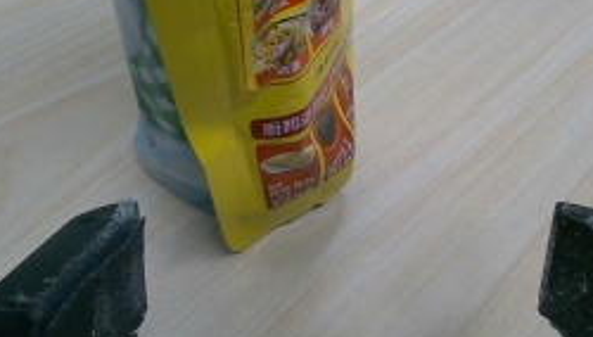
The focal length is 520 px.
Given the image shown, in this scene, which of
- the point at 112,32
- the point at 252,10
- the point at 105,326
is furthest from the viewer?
the point at 112,32

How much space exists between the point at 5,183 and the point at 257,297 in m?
0.093

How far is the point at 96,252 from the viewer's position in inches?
3.02

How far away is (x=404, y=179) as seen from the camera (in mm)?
176

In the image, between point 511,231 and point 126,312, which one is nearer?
point 126,312

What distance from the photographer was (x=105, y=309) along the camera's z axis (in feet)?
0.256

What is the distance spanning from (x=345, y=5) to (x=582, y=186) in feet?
0.353

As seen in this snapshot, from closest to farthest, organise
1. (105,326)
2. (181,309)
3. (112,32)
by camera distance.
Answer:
1. (105,326)
2. (181,309)
3. (112,32)

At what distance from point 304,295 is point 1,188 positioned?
0.106m

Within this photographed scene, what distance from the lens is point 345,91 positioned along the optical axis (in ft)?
0.486

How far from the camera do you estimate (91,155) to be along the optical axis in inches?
7.02

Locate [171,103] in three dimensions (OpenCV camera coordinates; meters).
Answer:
(-0.028, -0.015, 0.119)

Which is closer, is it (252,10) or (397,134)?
(252,10)

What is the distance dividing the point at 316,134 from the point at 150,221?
63 mm

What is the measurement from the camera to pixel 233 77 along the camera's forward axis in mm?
110

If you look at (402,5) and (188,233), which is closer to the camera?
(188,233)

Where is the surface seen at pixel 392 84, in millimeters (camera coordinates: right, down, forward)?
(38, -33, 204)

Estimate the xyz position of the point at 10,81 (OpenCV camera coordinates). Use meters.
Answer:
(-0.110, -0.033, 0.199)

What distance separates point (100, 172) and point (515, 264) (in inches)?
5.41

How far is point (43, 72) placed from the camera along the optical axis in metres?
0.203

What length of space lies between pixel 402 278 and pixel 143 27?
100 mm

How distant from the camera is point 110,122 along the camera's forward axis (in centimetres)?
18.8

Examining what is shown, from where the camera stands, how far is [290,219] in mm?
161
